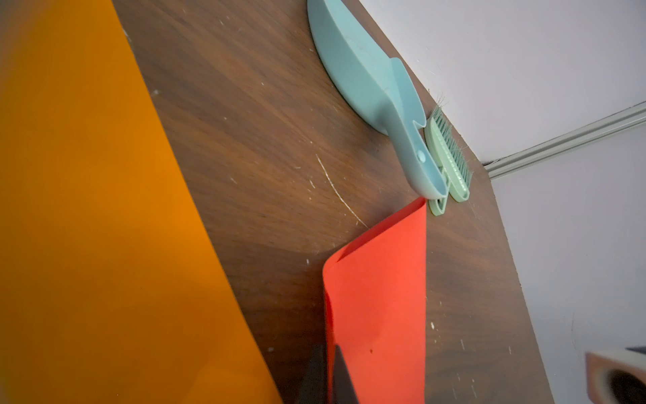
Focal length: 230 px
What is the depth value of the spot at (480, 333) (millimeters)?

250 millimeters.

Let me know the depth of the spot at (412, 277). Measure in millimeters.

It's roughly 167 millimeters from the lens.

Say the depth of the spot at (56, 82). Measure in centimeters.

Its depth is about 6.8 centimeters.

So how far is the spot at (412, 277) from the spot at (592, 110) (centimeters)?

Looks like 60.6 centimeters.

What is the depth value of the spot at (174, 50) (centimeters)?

It's 9.6 centimeters away.

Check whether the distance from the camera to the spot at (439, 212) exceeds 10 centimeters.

yes

